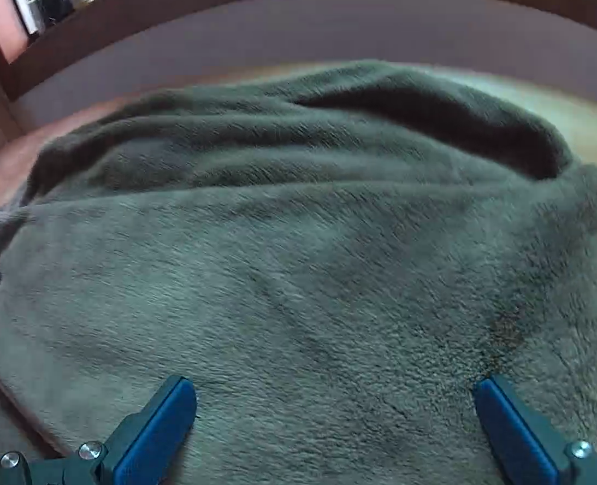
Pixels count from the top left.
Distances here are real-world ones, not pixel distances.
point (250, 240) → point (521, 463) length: 12.7 centimetres
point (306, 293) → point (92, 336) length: 10.1 centimetres
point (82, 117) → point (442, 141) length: 45.6 centimetres
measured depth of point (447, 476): 7.8 centimetres
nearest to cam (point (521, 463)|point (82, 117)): point (521, 463)
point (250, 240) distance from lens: 14.1 centimetres
